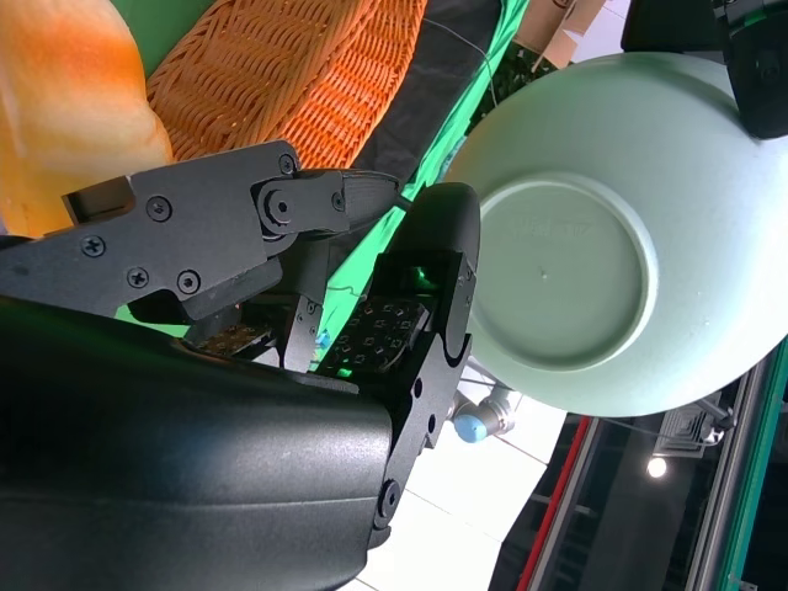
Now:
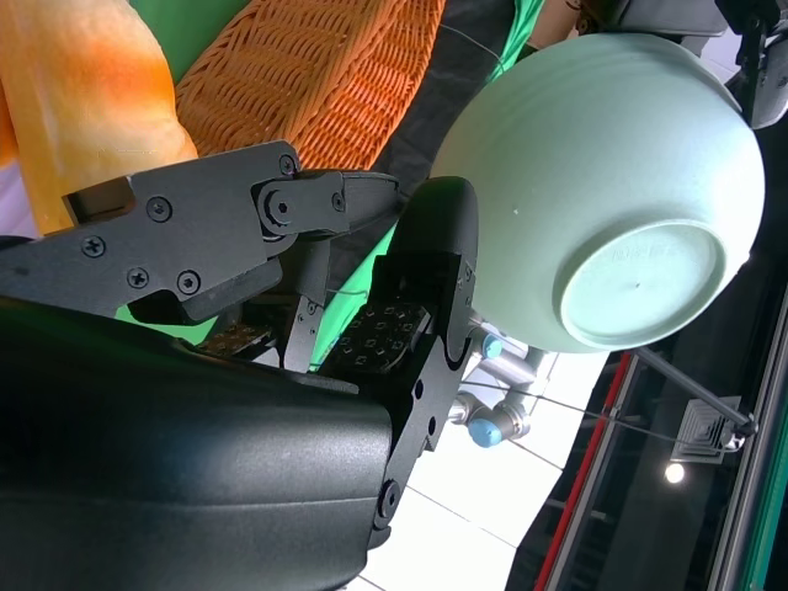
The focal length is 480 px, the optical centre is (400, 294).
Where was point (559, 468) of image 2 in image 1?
[544, 463]
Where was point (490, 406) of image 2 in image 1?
[476, 402]
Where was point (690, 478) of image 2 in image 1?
[671, 472]
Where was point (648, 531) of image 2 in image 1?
[630, 525]
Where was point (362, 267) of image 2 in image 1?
[347, 263]
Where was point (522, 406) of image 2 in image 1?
[507, 402]
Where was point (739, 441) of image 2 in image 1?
[718, 435]
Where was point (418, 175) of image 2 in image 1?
[403, 170]
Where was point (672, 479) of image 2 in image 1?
[654, 473]
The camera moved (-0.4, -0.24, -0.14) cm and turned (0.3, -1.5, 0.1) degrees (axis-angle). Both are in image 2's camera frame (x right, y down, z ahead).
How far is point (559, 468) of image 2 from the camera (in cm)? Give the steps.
In image 1: (544, 463)
Lens distortion: small
Corrected for the turn = (544, 463) rotated by (-0.3, 1.5, -0.1) degrees = (558, 467)
Disparity in x = 558 - 559 = -1 px, too small to triangulate
Estimated depth ≈ 197.5 cm
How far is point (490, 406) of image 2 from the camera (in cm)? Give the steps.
In image 1: (476, 402)
Lens distortion: small
Corrected for the turn = (476, 402) rotated by (-0.3, 1.5, -0.1) degrees = (489, 405)
Disparity in x = 489 - 490 = -1 px, too small to triangulate
Estimated depth ≈ 183.5 cm
